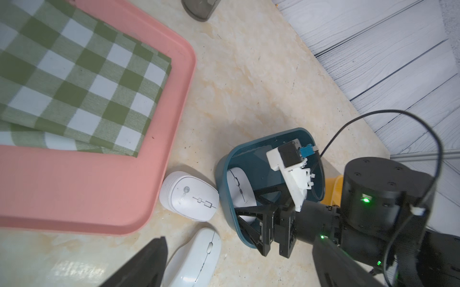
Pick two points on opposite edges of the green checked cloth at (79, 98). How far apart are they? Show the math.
Real size ≈ 16.8 cm
Edges: (75, 150), (87, 14)
Size in the image = √((87 − 75)² + (150 − 14)²) = 137 px
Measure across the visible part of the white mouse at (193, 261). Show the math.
Real size ≈ 6.6 cm
Edges: (175, 252), (214, 271)
Size in the image = √((214 − 175)² + (271 − 252)²) = 43 px
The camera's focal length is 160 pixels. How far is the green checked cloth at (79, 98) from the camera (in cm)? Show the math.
Depth = focal length × real size / size in the image = 160 × 16.8 / 137 = 19.6 cm
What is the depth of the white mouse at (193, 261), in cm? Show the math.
Depth = focal length × real size / size in the image = 160 × 6.6 / 43 = 24.6 cm
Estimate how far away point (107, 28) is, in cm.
22.1
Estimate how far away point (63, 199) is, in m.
0.19
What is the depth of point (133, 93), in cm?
22.2
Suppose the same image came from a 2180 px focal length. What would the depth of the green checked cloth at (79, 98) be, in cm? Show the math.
Depth = focal length × real size / size in the image = 2180 × 16.8 / 137 = 267.3 cm
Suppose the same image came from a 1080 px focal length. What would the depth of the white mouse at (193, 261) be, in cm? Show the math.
Depth = focal length × real size / size in the image = 1080 × 6.6 / 43 = 165.8 cm
